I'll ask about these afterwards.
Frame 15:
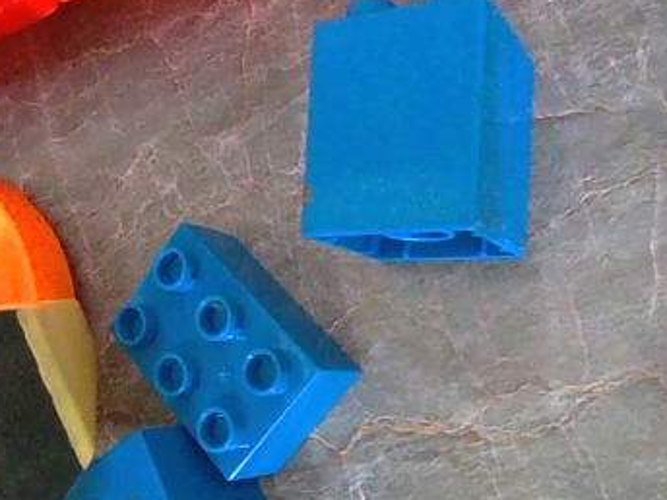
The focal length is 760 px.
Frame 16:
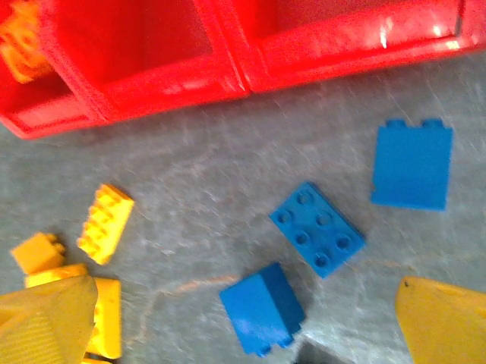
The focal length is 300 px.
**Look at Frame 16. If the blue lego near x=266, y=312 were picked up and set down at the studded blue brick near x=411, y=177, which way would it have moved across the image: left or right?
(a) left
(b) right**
(b)

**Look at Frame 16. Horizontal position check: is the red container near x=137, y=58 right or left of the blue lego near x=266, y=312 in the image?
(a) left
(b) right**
(a)

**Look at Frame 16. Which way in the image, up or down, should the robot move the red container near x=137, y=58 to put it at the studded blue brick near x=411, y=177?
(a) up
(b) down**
(b)

